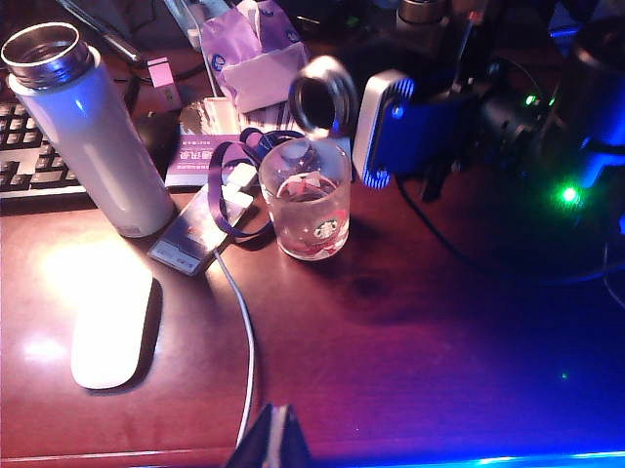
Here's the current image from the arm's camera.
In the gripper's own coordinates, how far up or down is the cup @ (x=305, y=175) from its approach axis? 6.0 centimeters down.
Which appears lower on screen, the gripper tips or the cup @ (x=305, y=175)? The gripper tips.
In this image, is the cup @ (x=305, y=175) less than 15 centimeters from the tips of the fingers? No.
